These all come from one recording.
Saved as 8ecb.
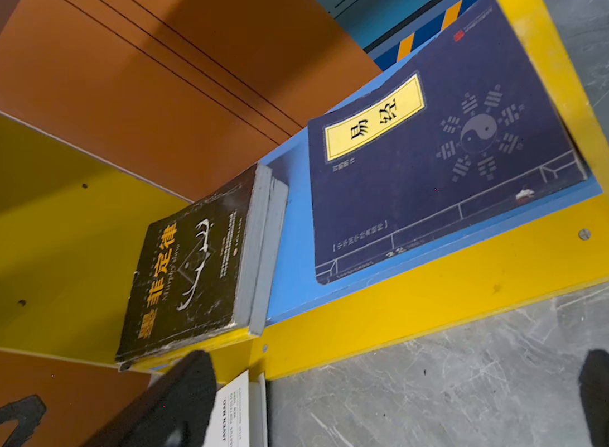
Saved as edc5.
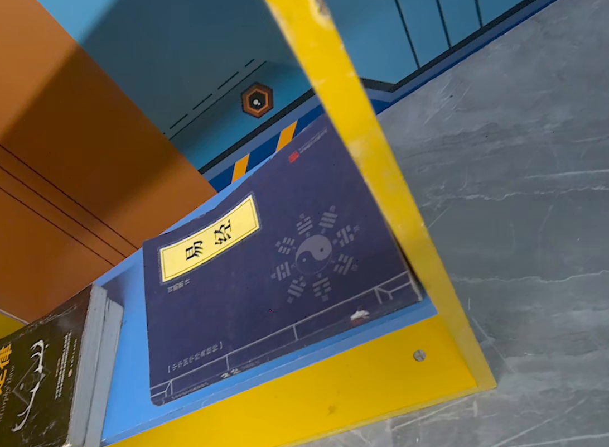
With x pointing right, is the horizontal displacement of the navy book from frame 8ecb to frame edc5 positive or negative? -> negative
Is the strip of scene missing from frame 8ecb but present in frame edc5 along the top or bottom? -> top
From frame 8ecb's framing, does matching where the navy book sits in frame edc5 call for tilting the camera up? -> yes
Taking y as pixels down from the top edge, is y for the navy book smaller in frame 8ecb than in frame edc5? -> yes
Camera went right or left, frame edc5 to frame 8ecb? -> left
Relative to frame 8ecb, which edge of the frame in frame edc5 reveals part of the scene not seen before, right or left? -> right
